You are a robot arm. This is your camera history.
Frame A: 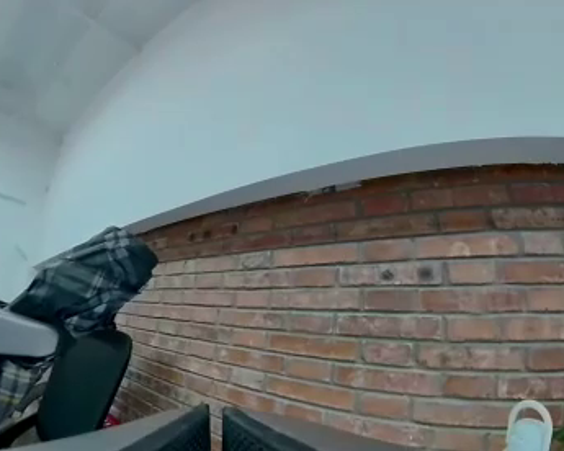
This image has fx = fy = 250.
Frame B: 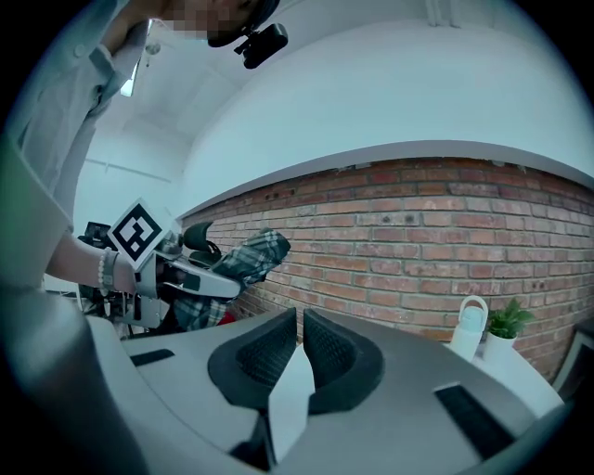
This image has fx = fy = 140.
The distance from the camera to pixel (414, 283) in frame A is 57 cm.
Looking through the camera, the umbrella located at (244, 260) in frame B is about 20 cm away.
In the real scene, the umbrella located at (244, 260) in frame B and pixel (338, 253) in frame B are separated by 46 cm, point to point.
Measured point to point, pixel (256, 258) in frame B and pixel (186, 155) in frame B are 385 cm apart.
